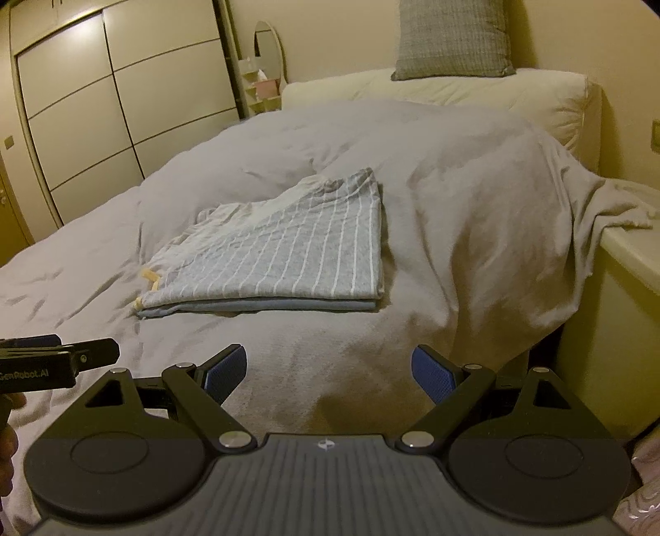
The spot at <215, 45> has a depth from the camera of 174 cm.
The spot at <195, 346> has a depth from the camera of 27 cm.
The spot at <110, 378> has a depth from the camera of 7 cm.
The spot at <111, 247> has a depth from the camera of 65 cm.
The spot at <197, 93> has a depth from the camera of 187 cm.
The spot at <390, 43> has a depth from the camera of 90 cm.
